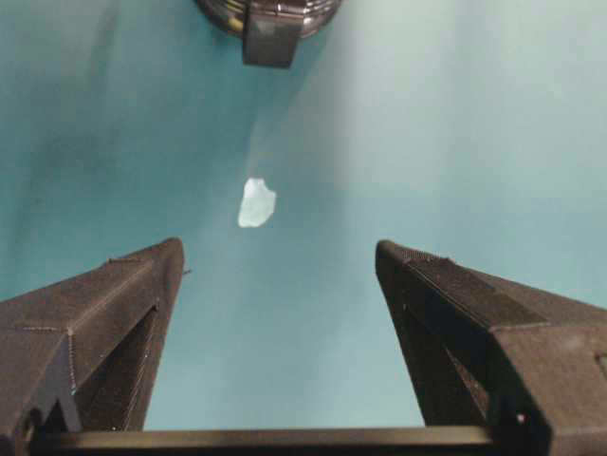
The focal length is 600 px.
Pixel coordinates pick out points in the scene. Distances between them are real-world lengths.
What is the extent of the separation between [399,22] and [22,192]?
15.9 cm

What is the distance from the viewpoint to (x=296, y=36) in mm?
180

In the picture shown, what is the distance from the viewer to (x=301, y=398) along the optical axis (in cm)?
21.0

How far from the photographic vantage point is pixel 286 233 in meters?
0.221

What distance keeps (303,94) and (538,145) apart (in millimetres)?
96

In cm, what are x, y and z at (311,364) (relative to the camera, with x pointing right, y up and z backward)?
(0.7, -4.9, -21.3)

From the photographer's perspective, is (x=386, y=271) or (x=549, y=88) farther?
(x=549, y=88)

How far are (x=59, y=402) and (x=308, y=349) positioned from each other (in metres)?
0.136

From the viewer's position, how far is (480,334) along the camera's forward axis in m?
0.103

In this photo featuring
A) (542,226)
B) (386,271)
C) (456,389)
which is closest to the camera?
(456,389)

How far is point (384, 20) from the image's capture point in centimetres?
24.4

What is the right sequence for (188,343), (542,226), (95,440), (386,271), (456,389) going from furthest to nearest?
1. (542,226)
2. (188,343)
3. (386,271)
4. (456,389)
5. (95,440)

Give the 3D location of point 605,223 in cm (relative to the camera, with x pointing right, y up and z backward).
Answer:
(12.4, 0.0, -23.9)

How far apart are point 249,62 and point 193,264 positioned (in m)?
0.072

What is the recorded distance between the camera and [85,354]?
0.286 feet

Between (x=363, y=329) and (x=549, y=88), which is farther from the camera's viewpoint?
(x=549, y=88)

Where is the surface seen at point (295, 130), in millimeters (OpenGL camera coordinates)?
(1, 36, -229)

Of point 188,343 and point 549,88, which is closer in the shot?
point 188,343

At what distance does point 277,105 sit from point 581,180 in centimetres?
12.5

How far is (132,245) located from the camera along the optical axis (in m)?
0.212

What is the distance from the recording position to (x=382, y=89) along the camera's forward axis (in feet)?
0.780

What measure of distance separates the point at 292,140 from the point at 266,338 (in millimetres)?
74

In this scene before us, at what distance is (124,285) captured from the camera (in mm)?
113
